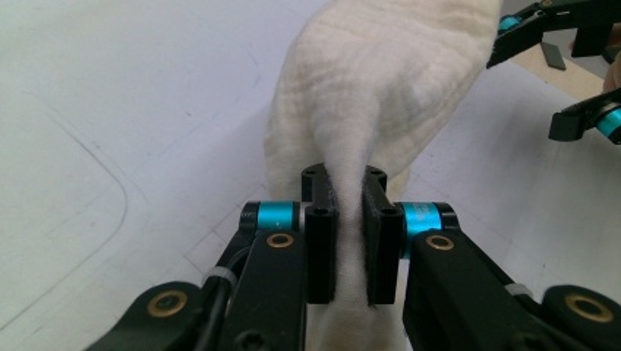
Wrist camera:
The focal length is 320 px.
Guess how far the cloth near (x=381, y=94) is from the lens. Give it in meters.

0.092 meters

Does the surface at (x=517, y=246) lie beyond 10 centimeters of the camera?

yes

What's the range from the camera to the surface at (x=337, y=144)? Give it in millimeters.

90 millimeters

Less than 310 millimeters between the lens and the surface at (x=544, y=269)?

yes

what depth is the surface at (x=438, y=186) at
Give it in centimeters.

21.9 centimeters

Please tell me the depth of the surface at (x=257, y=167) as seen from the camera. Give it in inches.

7.9 inches

